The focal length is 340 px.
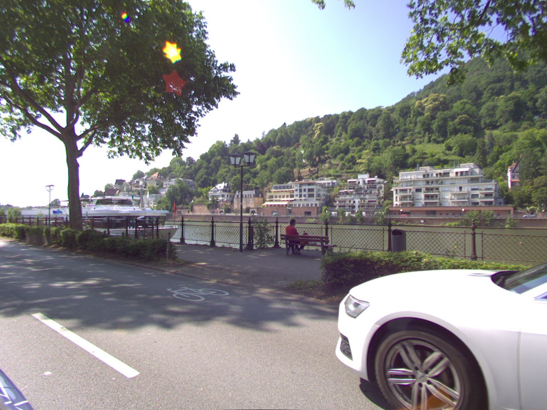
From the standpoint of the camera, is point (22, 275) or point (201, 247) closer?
point (22, 275)

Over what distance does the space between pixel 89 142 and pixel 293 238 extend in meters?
17.7

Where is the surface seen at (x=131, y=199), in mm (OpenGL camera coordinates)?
(-18897, 792, -44847)

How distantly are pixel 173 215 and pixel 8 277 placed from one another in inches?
1311

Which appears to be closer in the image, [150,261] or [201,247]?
[150,261]

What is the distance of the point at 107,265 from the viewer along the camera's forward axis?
1064 centimetres

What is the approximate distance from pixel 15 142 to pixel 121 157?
7260 mm

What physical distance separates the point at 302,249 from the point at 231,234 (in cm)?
330

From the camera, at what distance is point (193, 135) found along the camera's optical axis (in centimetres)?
2093

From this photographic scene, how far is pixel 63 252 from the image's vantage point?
47.0ft

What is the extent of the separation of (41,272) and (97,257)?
3514mm

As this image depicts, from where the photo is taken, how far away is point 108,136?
26.1m

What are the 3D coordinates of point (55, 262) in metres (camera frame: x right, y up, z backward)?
(-7.16, -1.83, -11.00)

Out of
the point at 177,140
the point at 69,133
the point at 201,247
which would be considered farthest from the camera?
the point at 177,140

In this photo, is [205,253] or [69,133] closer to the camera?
[205,253]

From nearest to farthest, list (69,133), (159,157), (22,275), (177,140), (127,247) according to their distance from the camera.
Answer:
(22,275)
(127,247)
(69,133)
(177,140)
(159,157)

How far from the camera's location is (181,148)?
78.0ft

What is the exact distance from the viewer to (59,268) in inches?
382

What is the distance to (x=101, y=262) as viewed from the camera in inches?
438

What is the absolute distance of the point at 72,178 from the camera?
19231 mm

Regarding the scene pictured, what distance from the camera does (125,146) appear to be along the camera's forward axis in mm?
28064

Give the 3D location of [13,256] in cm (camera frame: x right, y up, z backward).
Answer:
(-987, -189, -1264)

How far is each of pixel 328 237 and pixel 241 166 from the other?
4.46 meters
